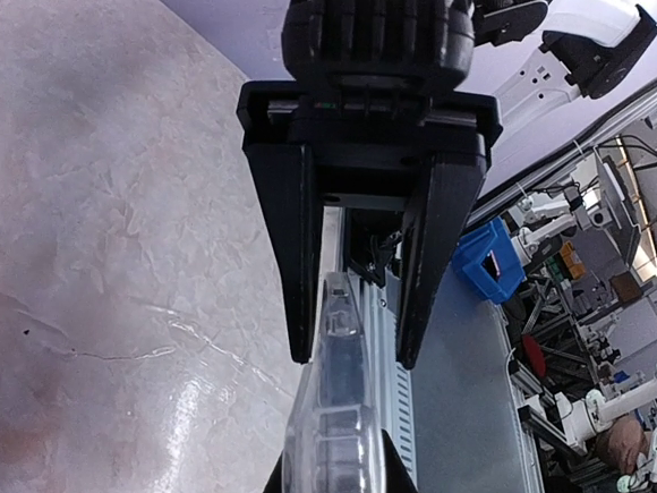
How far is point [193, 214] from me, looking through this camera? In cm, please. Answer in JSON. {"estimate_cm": 32.9}
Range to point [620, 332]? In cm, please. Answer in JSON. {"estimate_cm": 298.9}
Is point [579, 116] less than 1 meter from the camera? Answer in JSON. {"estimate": true}
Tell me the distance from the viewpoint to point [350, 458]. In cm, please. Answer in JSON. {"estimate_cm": 5.8}
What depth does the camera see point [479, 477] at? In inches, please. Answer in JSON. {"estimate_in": 17.5}
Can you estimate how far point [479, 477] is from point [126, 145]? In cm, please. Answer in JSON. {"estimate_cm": 56.0}
